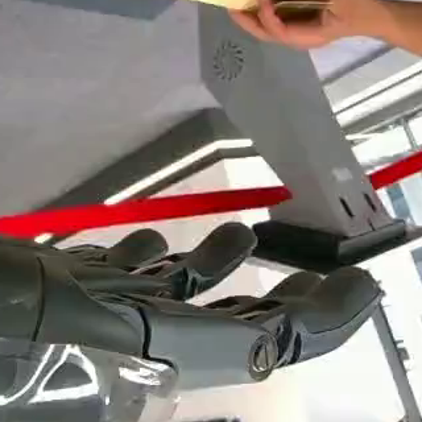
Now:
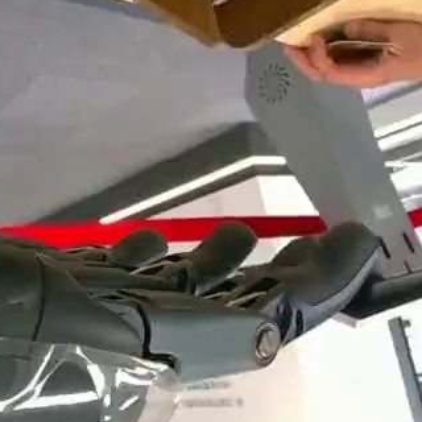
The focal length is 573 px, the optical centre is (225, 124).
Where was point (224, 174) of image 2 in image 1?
[192, 160]
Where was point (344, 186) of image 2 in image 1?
[304, 154]
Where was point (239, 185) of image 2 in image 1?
[207, 169]
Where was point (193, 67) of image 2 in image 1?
[150, 57]
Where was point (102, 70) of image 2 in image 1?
[59, 67]
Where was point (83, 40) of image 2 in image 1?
[38, 37]
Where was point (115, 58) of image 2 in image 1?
[71, 54]
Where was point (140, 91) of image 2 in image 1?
[100, 85]
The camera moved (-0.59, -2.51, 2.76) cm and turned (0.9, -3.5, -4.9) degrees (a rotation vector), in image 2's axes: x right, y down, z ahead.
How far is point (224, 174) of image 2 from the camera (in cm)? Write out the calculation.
In image 1: (192, 160)
Lens distortion: small
With the camera's turn undone = (192, 160) rotated by (-0.9, 3.5, 4.9) degrees = (224, 168)
Shift in y = 168 - 174 = -6 px, too small to triangulate
Estimated depth: about 336.0 cm
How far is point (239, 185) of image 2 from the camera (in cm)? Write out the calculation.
In image 1: (207, 169)
Lens distortion: small
With the camera's turn undone = (207, 169) rotated by (-0.9, 3.5, 4.9) degrees = (238, 178)
Shift in y = 178 - 185 = -7 px, too small to triangulate
Estimated depth: about 329.4 cm
